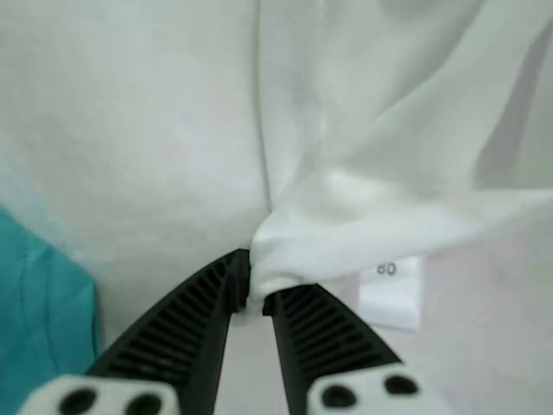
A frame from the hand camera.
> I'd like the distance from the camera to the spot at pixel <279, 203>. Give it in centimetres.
approx. 11.8 centimetres
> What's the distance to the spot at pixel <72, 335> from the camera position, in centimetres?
approx. 12.9 centimetres
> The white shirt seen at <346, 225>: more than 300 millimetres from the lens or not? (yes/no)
no
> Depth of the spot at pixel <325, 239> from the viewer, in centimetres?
approx. 11.9 centimetres
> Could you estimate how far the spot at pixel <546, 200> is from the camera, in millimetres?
approx. 110 millimetres
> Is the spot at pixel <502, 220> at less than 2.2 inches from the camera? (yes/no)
no
